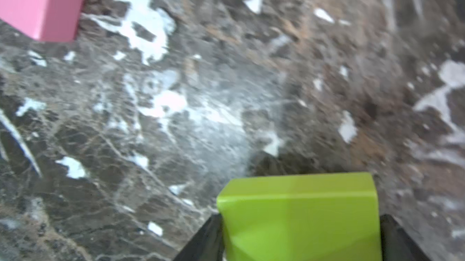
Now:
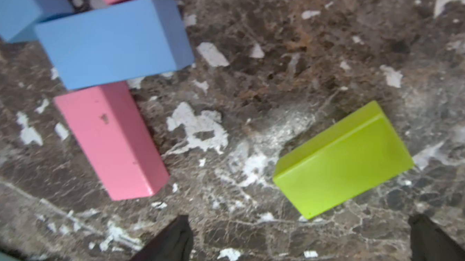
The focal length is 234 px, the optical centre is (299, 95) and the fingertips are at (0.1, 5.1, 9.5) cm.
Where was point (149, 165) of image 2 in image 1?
[59, 11]
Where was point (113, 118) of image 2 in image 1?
out of view
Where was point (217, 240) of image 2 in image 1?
[70, 143]
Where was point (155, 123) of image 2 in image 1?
out of view
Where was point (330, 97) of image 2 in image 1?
[285, 101]
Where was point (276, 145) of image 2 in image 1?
[204, 101]
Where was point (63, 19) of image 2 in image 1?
out of view
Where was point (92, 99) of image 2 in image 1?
out of view
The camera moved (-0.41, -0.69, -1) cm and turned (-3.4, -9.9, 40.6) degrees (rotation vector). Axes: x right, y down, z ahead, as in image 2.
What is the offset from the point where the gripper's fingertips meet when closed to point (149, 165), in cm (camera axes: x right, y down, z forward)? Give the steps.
Match in image 1: (59, 11)
Lens distortion: small, but non-square pixels can throw off triangulation
Estimated depth ≈ 12.7 cm
Right of the camera ≈ -8.2 cm
Down from the camera ≈ 3.5 cm
From the fingertips = (right, down, depth) - fingertips = (-8.2, 3.5, 12.7) - (0.1, 5.1, 9.5) = (-8.3, -1.6, 3.2) cm
Between the fingers? no
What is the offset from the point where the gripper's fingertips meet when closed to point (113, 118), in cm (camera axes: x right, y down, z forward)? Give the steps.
Match in image 1: out of view, so can't triangulate
Estimated depth ≈ 11.3 cm
Right of the camera = (x - centre x) × depth / focal length = (113 - 299) × 11.3 / 234 = -9.0 cm
Down from the camera = (y - centre y) × depth / focal length = (118 - 95) × 11.3 / 234 = 1.1 cm
From the fingertips = (right, down, depth) - fingertips = (-9.0, 1.1, 11.3) - (0.1, 5.1, 9.5) = (-9.1, -4.0, 1.8) cm
Between the fingers? no
